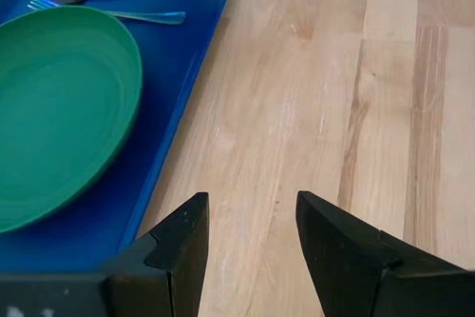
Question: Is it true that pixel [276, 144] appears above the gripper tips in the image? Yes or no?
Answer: yes

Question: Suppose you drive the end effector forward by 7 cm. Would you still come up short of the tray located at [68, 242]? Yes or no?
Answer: yes

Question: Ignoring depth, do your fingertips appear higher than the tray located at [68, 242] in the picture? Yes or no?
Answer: yes

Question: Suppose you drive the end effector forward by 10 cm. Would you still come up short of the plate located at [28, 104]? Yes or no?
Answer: yes

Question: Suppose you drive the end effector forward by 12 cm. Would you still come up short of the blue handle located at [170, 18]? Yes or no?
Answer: yes

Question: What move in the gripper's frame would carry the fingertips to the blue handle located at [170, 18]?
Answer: 7.6 cm to the left, 8.4 cm up, 30.1 cm forward

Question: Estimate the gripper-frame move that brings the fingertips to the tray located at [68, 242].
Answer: 14.7 cm to the left, 10.7 cm down, 12.9 cm forward

